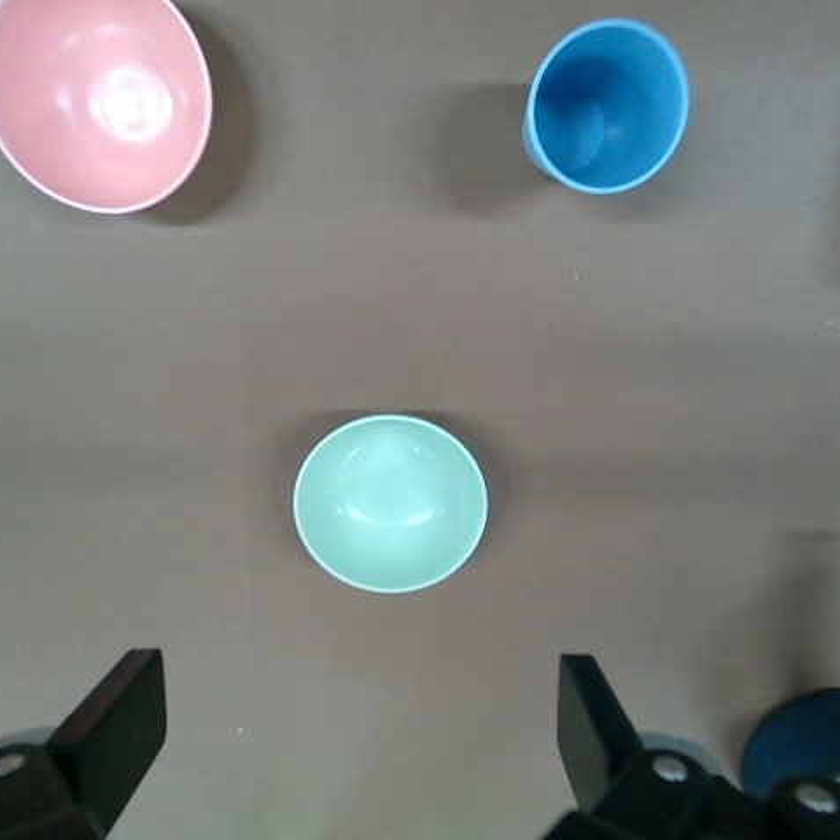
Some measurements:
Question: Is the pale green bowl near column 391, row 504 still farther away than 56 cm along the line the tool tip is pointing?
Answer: No

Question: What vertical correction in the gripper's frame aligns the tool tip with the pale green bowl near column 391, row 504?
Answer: Down 4.5 cm

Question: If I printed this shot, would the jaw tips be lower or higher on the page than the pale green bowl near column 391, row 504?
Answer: Lower

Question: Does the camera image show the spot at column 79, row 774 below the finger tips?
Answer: Yes

